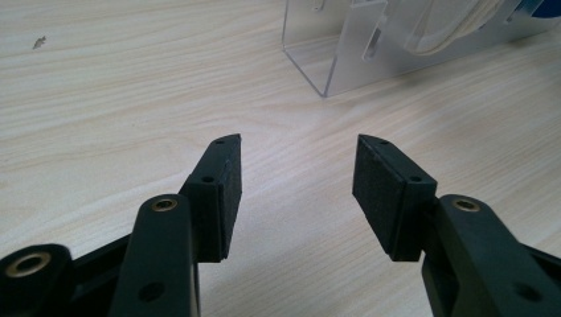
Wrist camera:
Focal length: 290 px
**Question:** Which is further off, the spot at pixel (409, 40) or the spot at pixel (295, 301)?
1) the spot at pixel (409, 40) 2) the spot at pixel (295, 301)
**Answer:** 1

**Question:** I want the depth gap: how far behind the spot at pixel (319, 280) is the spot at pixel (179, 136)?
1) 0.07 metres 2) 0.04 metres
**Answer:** 2

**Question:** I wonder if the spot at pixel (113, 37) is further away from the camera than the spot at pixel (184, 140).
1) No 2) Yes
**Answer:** 2

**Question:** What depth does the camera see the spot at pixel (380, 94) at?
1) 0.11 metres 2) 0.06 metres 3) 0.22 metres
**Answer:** 3

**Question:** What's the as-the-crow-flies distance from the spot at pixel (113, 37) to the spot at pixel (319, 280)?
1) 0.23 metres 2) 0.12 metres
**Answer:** 1

